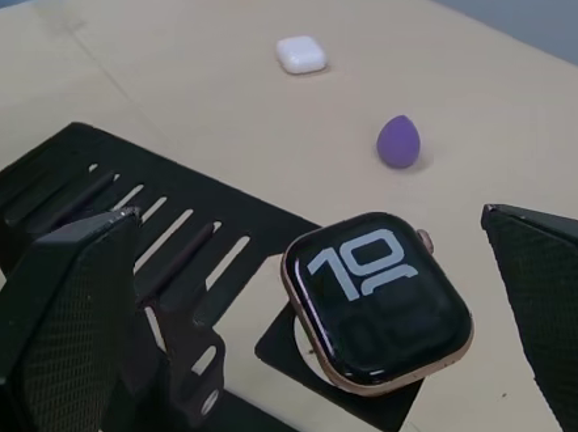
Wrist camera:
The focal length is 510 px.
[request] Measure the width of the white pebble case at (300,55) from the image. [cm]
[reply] Best guess: 5.2 cm.
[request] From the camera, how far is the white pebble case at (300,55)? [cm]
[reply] Roughly 53.0 cm from the viewpoint.
